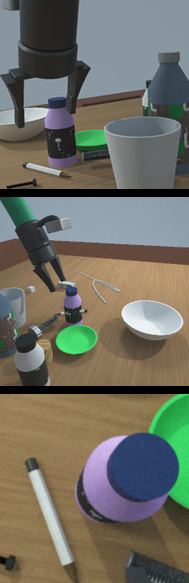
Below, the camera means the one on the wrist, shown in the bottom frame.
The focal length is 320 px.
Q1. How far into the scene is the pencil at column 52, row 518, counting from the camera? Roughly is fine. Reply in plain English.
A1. The camera is 9 inches from the pencil at column 52, row 518.

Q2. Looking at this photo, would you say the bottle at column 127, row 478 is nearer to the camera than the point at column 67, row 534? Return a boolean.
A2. True

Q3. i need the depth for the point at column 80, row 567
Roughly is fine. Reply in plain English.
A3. Somewhere near 9 inches.

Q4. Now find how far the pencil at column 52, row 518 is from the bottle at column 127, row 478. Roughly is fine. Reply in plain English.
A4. I'd say 4 inches.

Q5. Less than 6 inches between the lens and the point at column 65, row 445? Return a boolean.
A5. False

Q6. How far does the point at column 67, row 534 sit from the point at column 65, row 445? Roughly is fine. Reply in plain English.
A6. ~3 inches

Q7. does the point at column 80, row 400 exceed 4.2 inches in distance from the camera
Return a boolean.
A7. True

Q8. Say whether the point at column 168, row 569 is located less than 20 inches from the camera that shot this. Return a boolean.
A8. True

